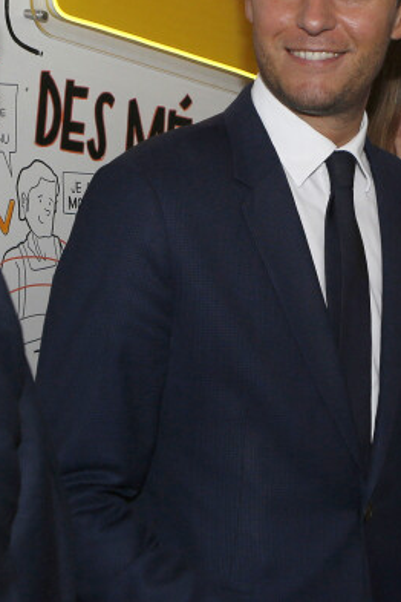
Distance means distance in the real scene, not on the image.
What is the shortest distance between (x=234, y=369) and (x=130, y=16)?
936 mm

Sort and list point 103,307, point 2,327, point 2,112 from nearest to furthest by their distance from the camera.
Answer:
point 2,327, point 103,307, point 2,112

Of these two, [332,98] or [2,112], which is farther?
[2,112]

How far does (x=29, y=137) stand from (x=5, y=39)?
0.17m

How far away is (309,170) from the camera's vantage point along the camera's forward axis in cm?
166

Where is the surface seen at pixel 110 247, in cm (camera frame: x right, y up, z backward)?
(-11, 6, -149)

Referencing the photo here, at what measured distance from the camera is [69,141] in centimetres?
217

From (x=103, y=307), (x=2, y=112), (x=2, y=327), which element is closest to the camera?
(x=2, y=327)

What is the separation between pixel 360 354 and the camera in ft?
5.28

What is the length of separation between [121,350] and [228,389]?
14cm

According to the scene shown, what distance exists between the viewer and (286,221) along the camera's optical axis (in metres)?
1.57

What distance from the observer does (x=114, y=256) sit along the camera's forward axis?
1.48 metres

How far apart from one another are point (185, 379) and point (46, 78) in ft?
2.63

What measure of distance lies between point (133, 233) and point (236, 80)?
41.4 inches

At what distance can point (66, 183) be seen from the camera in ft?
7.13

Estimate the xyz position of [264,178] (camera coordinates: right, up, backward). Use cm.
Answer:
(8, 16, -160)

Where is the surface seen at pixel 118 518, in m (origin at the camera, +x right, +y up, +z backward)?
(-0.10, -0.25, -1.48)

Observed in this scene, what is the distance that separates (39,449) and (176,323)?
1.69ft

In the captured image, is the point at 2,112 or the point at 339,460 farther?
the point at 2,112

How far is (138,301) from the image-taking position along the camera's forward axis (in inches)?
57.8

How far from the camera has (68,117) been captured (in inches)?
85.0

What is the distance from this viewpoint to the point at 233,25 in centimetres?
244
